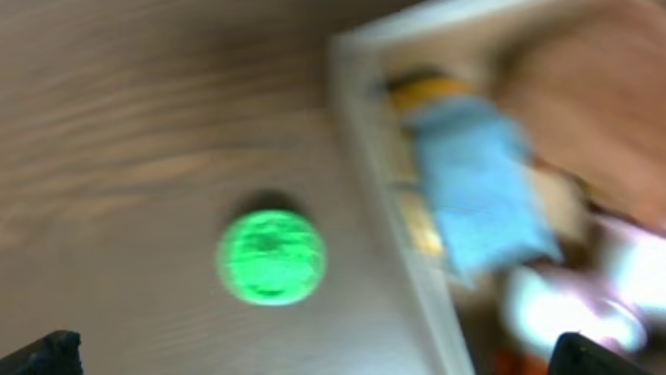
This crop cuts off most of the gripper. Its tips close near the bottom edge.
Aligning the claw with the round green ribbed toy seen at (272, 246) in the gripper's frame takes 0.020 meters to the left and 0.075 meters down.
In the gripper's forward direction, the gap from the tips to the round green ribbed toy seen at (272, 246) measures 0.156 meters.
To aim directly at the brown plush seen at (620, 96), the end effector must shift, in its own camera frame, up.
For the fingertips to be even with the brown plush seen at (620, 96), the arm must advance 0.141 meters.
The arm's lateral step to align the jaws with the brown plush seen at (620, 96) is 0.139 meters to the right.
